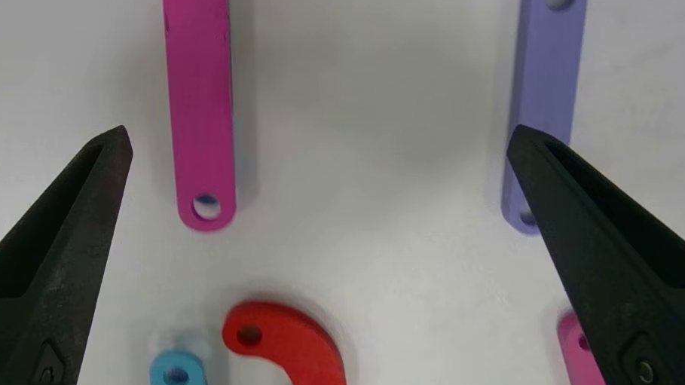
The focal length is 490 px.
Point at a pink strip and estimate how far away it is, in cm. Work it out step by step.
Position in the image: (192, 95)
Edge pixels: (167, 63), (230, 60)
Size in the image = sqrt((230 - 167)^2 + (63 - 60)^2) = 63 px
True size: about 2.0 cm
Distance = focal length * true size / size in the image = 490 * 2.0 / 63 = 15.6 cm
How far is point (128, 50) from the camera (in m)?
0.168
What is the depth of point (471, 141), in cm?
16.9
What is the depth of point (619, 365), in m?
0.083
